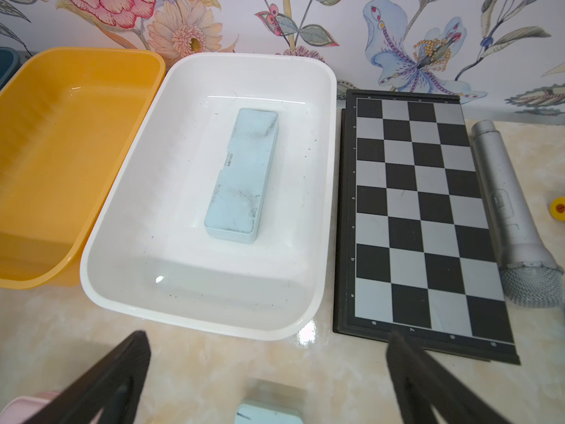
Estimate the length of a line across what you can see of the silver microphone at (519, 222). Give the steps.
True span ≈ 21.1 cm
Opposite edges: (499, 133), (539, 307)
Apparent span = √((539 - 499)² + (307 - 133)²) = 179 px
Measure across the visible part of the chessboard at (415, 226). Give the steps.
True span ≈ 16.4 cm
Opposite edges: (338, 223), (488, 229)
Apparent span = √((488 - 338)² + (229 - 223)²) = 150 px
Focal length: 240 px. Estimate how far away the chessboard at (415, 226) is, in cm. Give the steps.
Depth = focal length × true span / apparent span = 240 × 16.4 / 150 = 26.2 cm
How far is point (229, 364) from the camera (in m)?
0.269
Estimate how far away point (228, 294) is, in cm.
29.7
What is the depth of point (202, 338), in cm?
28.1
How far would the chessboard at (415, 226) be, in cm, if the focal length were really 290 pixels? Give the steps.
Depth = focal length × true span / apparent span = 290 × 16.4 / 150 = 31.7 cm
